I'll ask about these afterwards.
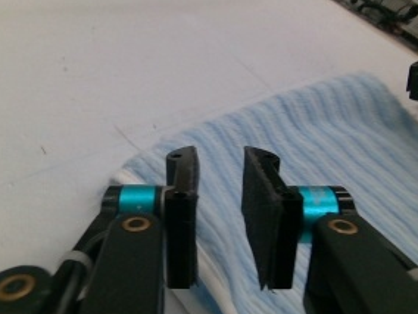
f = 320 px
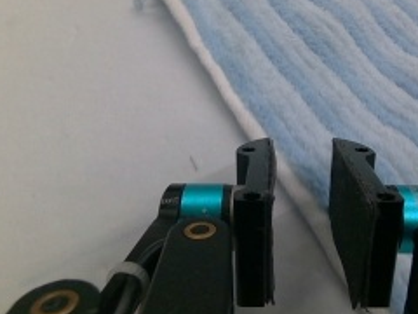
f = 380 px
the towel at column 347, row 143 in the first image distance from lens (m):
0.250
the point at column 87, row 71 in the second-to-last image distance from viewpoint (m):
0.209
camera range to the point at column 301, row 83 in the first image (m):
0.305
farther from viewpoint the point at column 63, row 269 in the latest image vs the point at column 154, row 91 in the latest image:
point at column 154, row 91 in the latest image
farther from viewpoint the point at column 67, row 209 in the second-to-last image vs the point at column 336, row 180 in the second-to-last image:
point at column 336, row 180 in the second-to-last image
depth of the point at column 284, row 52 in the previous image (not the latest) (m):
0.340
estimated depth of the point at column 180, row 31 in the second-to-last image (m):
0.292
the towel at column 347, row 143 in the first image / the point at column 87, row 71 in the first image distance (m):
0.197
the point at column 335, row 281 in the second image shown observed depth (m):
0.101
